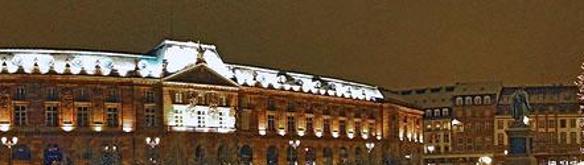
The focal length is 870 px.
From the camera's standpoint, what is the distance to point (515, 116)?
49305 millimetres

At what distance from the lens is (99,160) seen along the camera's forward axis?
5636cm

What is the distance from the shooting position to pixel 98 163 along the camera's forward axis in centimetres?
5601

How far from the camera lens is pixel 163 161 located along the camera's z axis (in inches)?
2330
